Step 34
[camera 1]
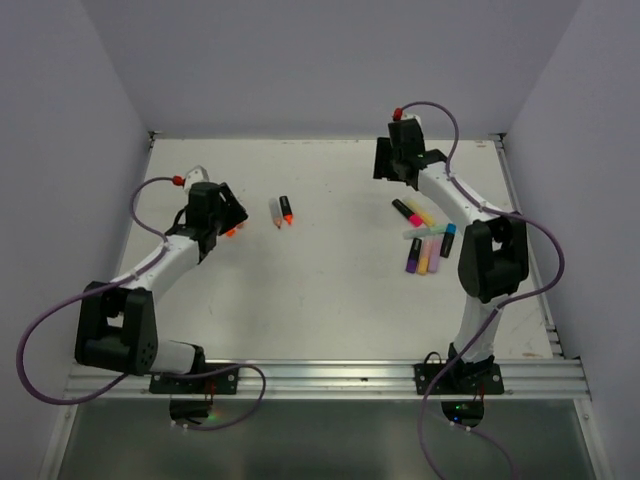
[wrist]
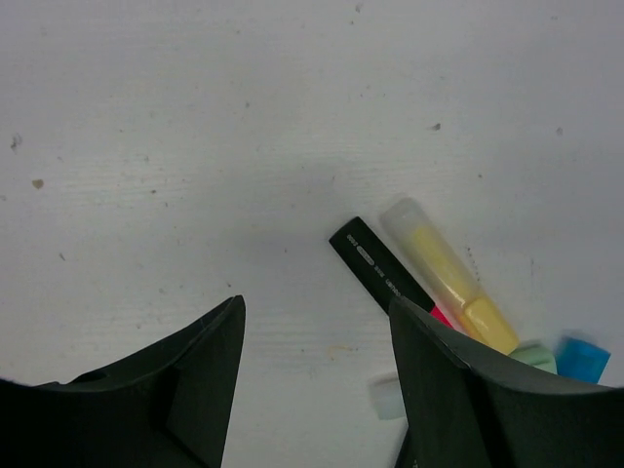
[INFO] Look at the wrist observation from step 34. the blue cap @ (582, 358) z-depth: 24 centimeters.
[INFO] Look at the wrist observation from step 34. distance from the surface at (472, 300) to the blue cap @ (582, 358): 8 centimeters.
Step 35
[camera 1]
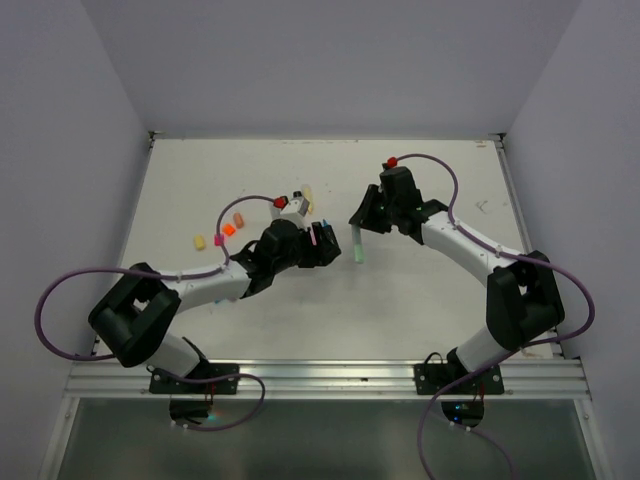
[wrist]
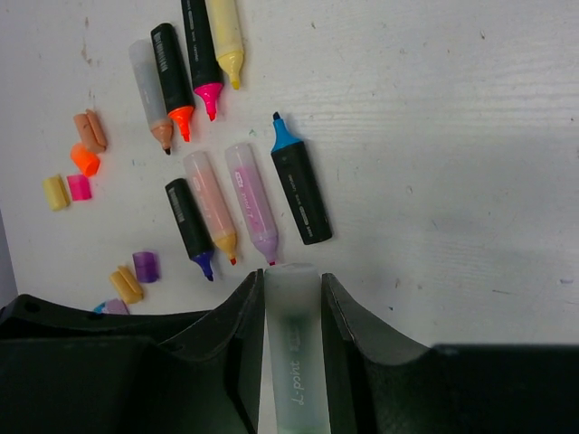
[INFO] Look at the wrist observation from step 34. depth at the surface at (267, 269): 24 centimeters.
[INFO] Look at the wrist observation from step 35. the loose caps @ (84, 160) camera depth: 39 centimeters.
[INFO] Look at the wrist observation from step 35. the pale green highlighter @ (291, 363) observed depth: 14 centimeters.
